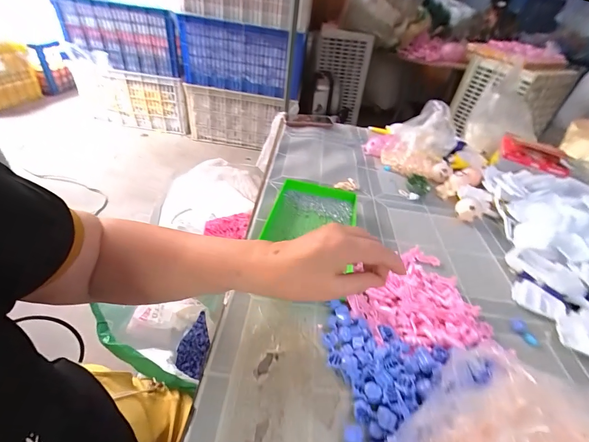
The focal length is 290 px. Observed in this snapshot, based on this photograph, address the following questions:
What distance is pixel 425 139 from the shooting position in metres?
0.77

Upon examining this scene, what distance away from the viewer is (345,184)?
66.8cm

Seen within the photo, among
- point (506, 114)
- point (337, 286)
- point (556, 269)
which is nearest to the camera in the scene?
point (337, 286)

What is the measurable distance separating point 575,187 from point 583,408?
0.54 meters

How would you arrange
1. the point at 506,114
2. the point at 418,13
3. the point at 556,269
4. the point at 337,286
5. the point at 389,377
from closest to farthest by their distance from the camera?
the point at 337,286 → the point at 389,377 → the point at 556,269 → the point at 506,114 → the point at 418,13

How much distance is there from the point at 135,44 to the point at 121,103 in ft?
1.60

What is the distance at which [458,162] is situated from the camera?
0.77 meters

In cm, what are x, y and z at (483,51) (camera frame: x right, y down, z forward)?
(125.0, -112.4, 192.7)

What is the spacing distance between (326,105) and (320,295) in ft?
7.26

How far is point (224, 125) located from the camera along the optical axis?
90.49 inches

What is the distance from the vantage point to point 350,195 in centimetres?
57.3

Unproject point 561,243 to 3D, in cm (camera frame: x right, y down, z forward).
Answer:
(47.5, 4.0, 51.8)

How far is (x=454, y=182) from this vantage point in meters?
0.69

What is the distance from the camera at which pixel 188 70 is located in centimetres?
200.9

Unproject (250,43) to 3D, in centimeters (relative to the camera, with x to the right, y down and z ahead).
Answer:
(-27.8, -112.6, 185.2)

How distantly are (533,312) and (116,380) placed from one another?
0.59 metres

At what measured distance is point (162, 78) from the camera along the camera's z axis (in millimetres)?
2142

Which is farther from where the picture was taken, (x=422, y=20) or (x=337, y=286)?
(x=422, y=20)

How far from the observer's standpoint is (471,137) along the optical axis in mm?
857

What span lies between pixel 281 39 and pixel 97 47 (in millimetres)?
1338

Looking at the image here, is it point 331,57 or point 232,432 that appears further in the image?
point 331,57

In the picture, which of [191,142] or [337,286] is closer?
[337,286]

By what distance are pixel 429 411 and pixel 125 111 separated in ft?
8.95
